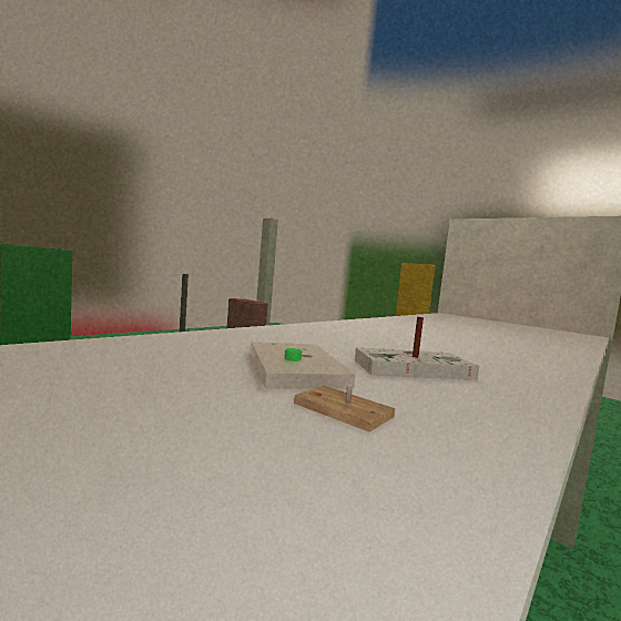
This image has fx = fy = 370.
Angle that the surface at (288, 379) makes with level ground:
88 degrees
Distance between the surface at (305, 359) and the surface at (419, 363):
18.0 cm
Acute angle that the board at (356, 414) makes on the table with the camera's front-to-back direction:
53 degrees
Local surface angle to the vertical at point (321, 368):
89 degrees
